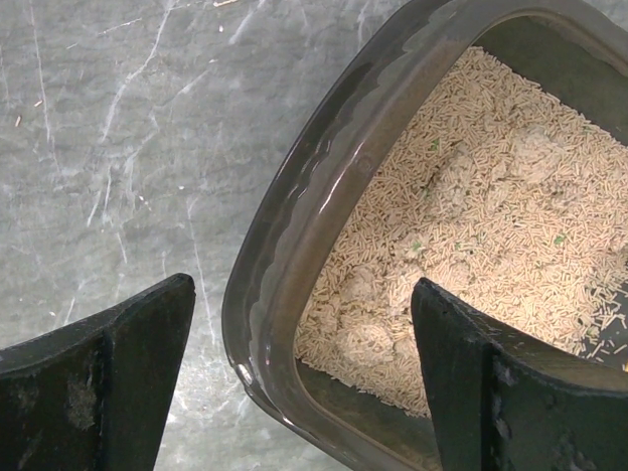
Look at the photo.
Measured at the fingertips, my distance to the litter box at x=548, y=35 is 16.1 cm.
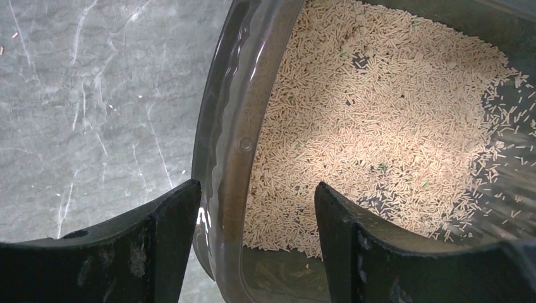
Measured at the fingertips, my distance to the litter box at x=257, y=276 is 10.1 cm.
